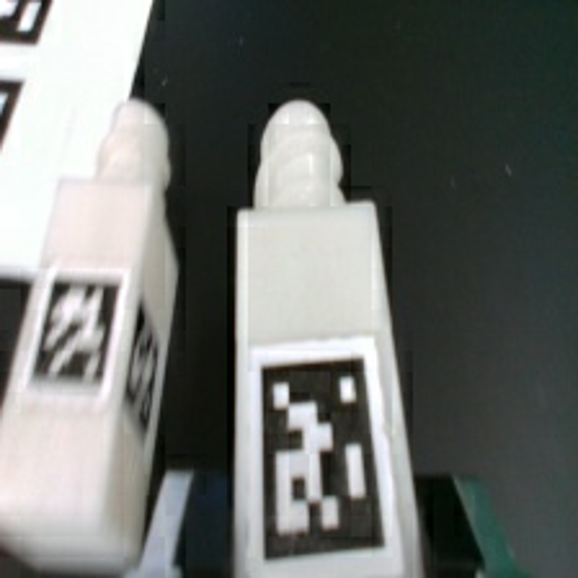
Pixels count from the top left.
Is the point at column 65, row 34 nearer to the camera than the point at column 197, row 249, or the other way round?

point at column 197, row 249

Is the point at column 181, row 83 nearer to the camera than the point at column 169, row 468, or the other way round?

point at column 169, row 468

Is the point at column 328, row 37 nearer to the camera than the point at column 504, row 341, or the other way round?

point at column 504, row 341

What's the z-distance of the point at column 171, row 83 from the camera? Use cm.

18.4

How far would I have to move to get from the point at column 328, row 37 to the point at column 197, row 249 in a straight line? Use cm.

8.7

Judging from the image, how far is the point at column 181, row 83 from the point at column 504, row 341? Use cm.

14.5

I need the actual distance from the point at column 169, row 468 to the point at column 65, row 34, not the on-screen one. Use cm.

13.4

